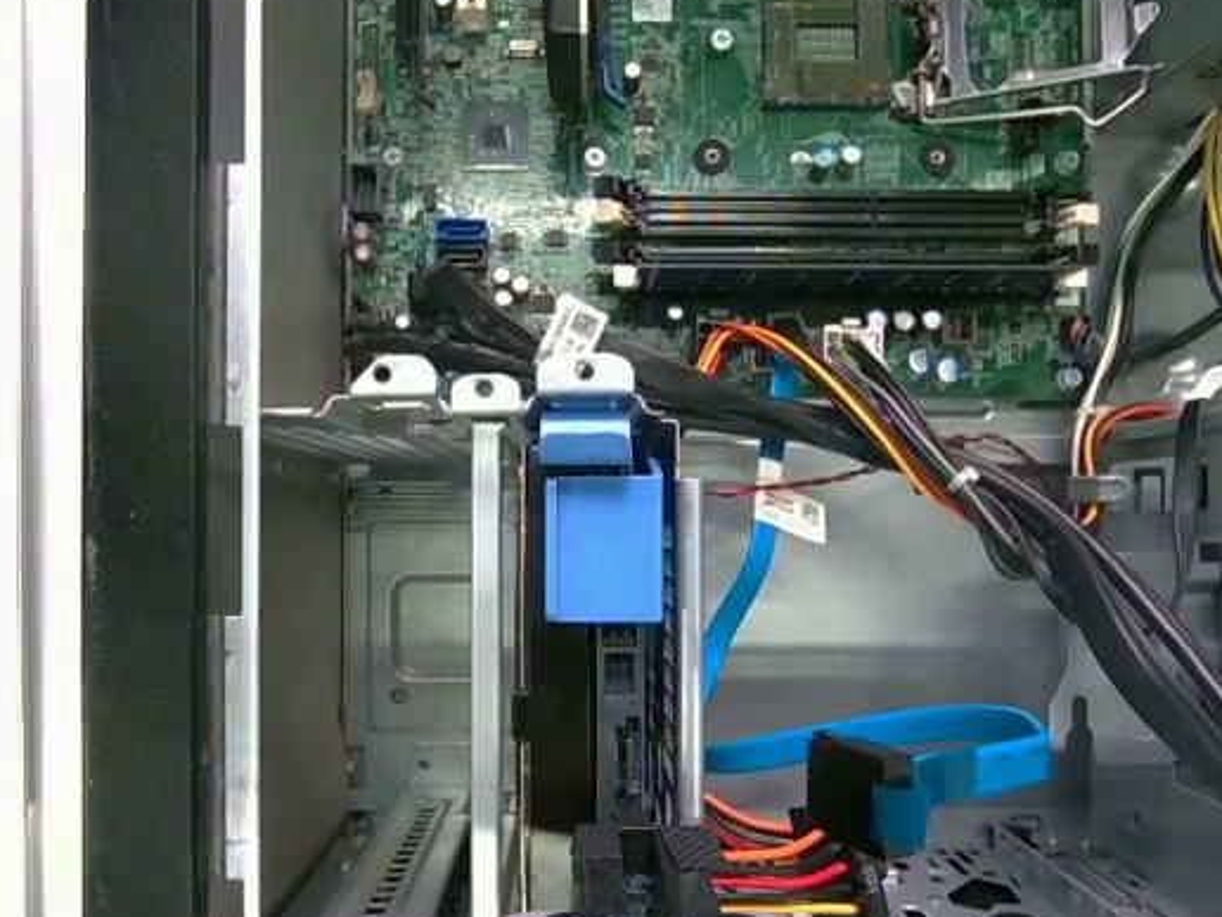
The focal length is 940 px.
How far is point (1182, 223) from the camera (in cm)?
31.9
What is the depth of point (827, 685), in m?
0.33
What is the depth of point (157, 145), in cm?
15.3
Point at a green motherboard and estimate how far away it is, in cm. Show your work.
Pixel: (751, 46)
Endpoints: (351, 164), (1083, 164)
Apparent span = 1083 - 351 = 732 px
Real span ≈ 24.3 cm
Depth = focal length × real span / apparent span = 940 × 24.3 / 732 = 31.2 cm
